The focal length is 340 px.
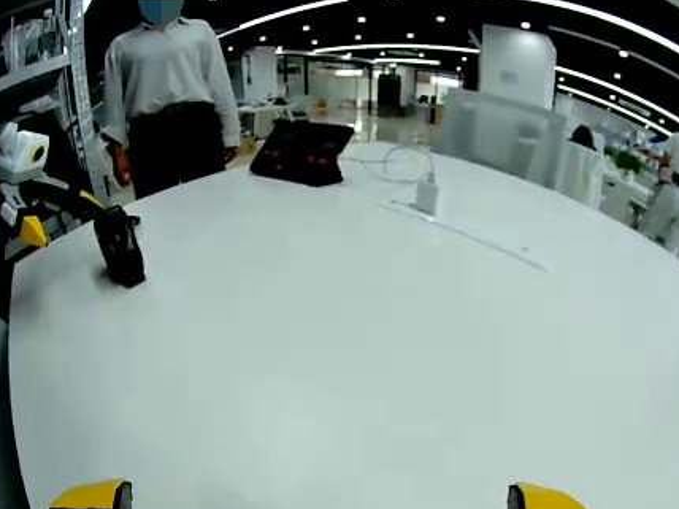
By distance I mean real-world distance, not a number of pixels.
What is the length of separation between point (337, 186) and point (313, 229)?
0.199 meters

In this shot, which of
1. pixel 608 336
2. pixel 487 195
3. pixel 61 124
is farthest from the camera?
pixel 61 124

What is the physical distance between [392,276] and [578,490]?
10.63 inches

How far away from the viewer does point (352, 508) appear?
0.147 m

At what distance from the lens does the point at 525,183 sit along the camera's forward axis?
775 millimetres

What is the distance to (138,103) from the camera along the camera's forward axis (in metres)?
0.899

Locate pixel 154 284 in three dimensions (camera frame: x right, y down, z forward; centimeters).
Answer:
(-21.2, 2.7, 34.5)

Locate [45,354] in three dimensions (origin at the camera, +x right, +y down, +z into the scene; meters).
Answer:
(-0.312, 0.087, 0.244)

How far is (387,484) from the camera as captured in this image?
160 millimetres

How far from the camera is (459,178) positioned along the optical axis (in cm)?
72.4

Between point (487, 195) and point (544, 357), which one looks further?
point (487, 195)

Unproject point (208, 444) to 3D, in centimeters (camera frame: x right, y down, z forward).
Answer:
(-8.5, 12.0, 17.9)

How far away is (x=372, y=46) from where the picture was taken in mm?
5260

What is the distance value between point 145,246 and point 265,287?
8.95 inches

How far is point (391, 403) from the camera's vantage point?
0.702 feet

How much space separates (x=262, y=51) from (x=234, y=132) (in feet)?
16.701

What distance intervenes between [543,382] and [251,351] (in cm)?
24.5

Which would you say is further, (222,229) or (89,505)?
(222,229)

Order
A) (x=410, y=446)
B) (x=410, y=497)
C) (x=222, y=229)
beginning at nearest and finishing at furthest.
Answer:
(x=410, y=497) < (x=410, y=446) < (x=222, y=229)

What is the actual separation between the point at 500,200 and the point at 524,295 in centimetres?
33.8

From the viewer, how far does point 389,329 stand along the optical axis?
0.928 ft

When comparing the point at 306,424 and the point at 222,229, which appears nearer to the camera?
the point at 306,424

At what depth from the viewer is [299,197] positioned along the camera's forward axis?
0.574 meters
